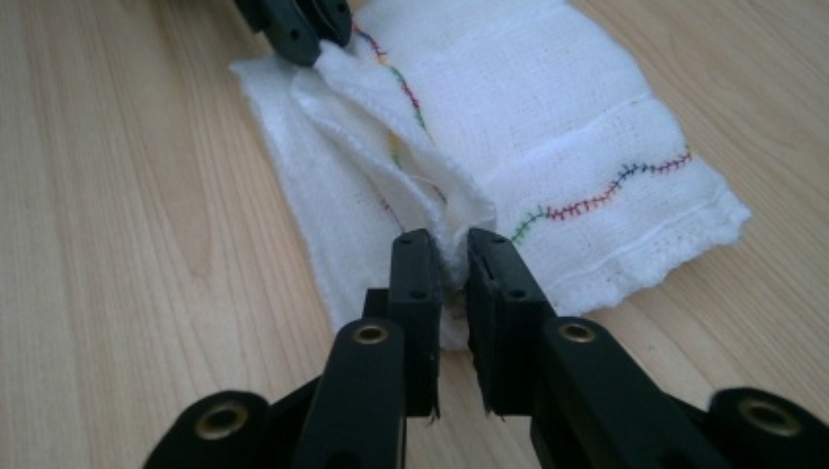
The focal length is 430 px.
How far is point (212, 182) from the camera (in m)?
0.151
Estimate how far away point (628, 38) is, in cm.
20.5
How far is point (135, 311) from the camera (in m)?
0.128
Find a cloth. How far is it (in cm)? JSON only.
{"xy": [481, 120], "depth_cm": 12.7}
